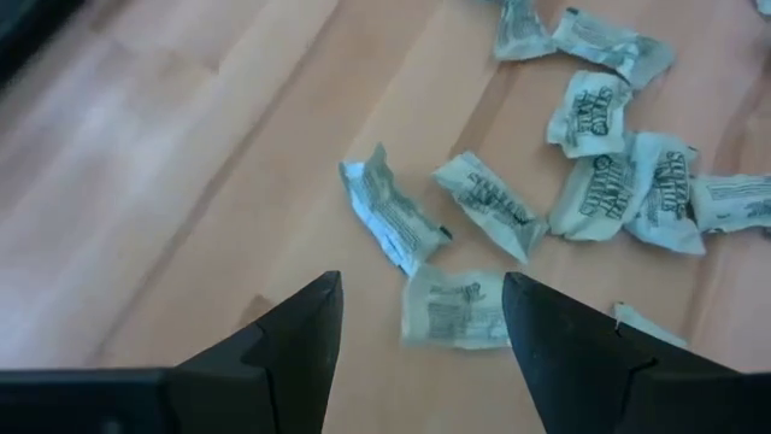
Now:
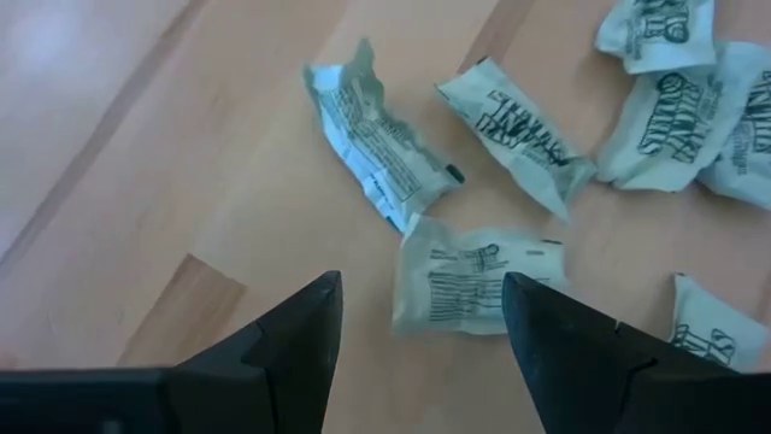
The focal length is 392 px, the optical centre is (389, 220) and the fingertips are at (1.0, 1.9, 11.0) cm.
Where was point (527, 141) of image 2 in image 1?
[496, 208]
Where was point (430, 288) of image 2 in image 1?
[430, 315]
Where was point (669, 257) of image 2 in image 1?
[610, 290]
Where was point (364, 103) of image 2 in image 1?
[380, 186]
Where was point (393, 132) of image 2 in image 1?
[400, 204]
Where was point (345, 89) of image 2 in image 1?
[366, 178]
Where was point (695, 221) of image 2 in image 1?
[628, 262]
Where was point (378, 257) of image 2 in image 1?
[392, 294]
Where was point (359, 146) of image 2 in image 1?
[377, 215]
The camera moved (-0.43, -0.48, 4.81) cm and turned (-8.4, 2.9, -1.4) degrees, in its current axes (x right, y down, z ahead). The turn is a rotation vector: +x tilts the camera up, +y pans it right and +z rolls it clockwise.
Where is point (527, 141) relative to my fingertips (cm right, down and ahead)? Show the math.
Match in image 1: (496, 208)
Lens distortion: small
With the camera's turn undone = (496, 208) rotated by (8.4, -2.9, 1.4) degrees = (477, 153)
Shift in x = 477 - 527 = -50 px
Pixels from centre = 477 - 389 = 88 px
Depth = (focal length * move right - pixels from centre * move ahead) / shift = (392 * (-0.43) - 88 * 4.81) / (-50) = (-168.56 - 423.28) / (-50) = -591.84 / (-50) = 11.8 cm
Right of the camera = (x - centre x) * depth / focal length = (527 - 389) * 11.8 / 392 = 4.2 cm
Down from the camera = (y - centre y) * depth / focal length = (141 - 220) * 11.8 / 392 = -2.4 cm
Offset = (right, down, depth) - fingertips = (4.2, -2.4, 11.8) - (1.0, 1.9, 11.0) = (3.2, -4.3, 0.8) cm
Between the fingers? no
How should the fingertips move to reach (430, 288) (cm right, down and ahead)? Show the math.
Match in image 1: (430, 315)
Lens distortion: small
With the camera's turn undone = (430, 315) rotated by (8.4, -2.9, 1.4) degrees = (408, 256)
Shift in y = 256 - 288 = -32 px
Pixels from centre = 256 - 220 = 36 px
Depth = (focal length * move down - pixels from centre * move ahead) / shift = (392 * (-0.48) - 36 * 4.81) / (-32) = (-188.16 - 173.16) / (-32) = -361.32 / (-32) = 11.3 cm
Right of the camera = (x - centre x) * depth / focal length = (430 - 389) * 11.3 / 392 = 1.2 cm
Down from the camera = (y - centre y) * depth / focal length = (288 - 220) * 11.3 / 392 = 2.0 cm
Offset = (right, down, depth) - fingertips = (1.2, 2.0, 11.3) - (1.0, 1.9, 11.0) = (0.2, 0.1, 0.3) cm
Between the fingers? yes
